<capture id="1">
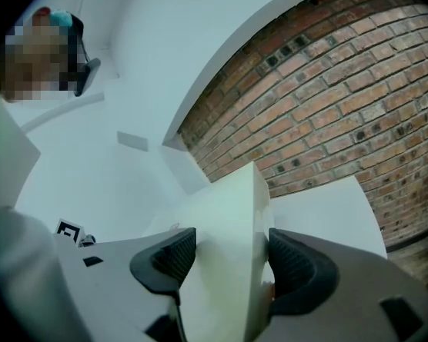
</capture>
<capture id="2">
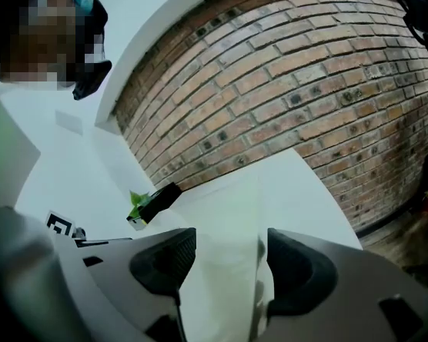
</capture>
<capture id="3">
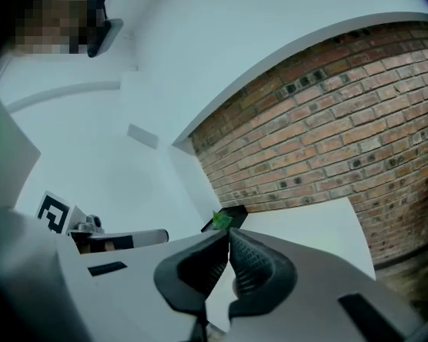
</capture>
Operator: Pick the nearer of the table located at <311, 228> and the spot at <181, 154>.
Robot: table located at <311, 228>
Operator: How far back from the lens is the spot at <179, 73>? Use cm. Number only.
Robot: 54.2
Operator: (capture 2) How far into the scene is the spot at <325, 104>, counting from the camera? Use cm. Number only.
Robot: 25.3
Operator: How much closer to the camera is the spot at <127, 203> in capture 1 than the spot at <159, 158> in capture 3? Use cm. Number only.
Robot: 20.6
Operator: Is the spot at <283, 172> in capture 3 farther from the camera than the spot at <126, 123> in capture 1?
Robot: no
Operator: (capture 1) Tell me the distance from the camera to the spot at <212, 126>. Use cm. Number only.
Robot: 64.8
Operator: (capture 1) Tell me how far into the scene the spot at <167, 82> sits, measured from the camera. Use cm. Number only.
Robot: 48.3
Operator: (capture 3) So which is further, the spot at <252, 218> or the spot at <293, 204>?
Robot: spot at <252, 218>
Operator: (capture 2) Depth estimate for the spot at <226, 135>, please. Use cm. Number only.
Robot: 44.0
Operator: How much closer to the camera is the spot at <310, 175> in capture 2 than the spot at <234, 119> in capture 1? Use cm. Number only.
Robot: 34.8
